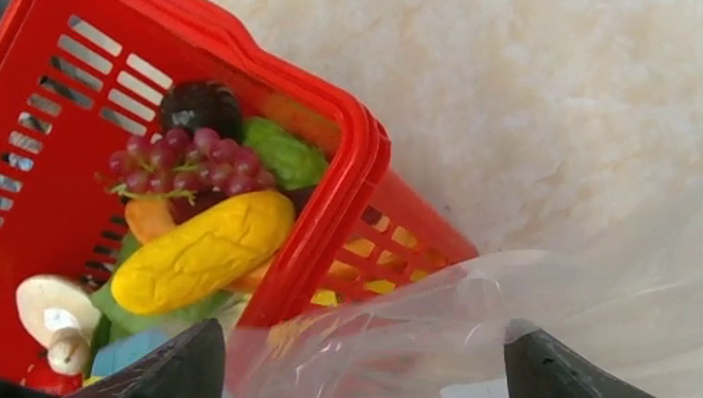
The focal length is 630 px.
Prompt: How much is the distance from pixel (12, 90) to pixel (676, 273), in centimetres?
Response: Around 46.0 centimetres, point to point.

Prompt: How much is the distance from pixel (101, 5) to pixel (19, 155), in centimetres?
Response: Around 12.6 centimetres, point to point.

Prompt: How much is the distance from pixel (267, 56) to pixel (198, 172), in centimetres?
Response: Around 18.9 centimetres, point to point.

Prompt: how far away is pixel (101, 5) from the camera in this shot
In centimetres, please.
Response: Roughly 44.3 centimetres.

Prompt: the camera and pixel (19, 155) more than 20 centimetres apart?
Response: yep

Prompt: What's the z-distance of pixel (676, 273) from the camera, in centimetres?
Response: Depth: 38.2 centimetres.

